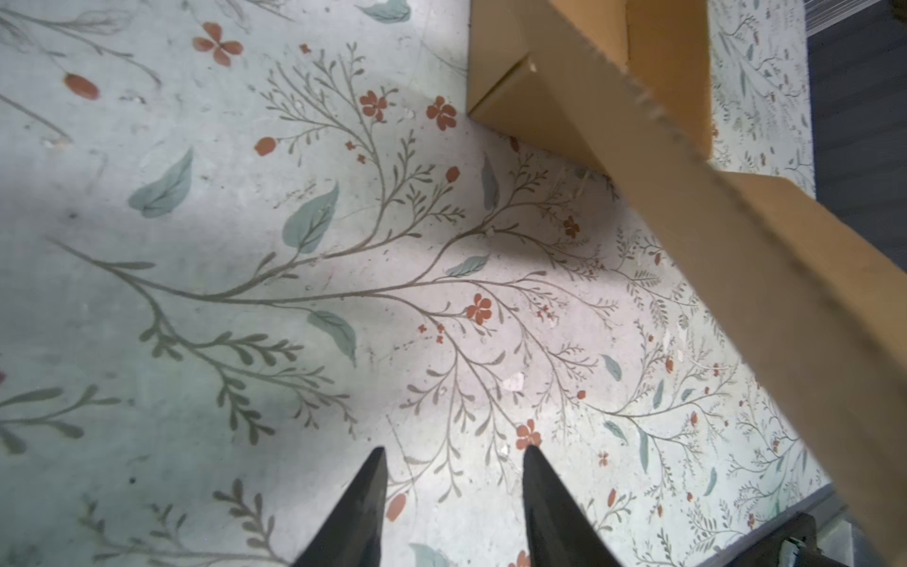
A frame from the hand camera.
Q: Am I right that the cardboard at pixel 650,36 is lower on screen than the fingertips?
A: no
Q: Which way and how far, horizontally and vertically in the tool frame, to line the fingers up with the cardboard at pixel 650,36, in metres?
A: right by 0.151 metres and up by 0.136 metres
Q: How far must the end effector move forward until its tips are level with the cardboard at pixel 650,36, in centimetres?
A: 22.8 centimetres
